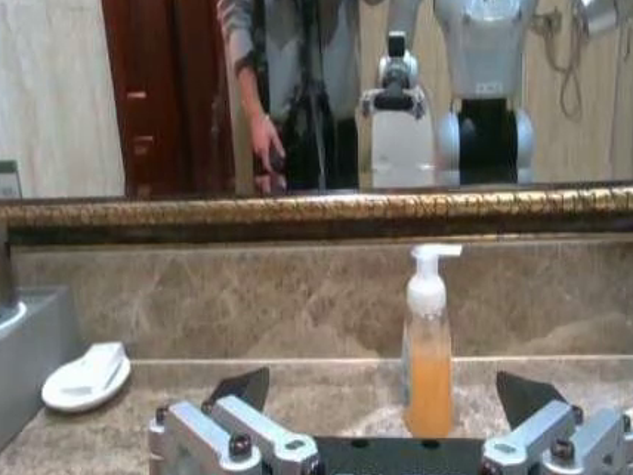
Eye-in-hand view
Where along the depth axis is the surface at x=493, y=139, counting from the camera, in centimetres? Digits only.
99
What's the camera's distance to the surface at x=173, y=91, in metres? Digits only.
1.58
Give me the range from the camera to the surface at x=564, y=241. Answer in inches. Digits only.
18
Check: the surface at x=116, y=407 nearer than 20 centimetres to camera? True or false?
False
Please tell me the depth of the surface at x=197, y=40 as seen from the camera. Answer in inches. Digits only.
62
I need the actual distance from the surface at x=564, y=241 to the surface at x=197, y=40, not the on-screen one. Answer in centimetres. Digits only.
137
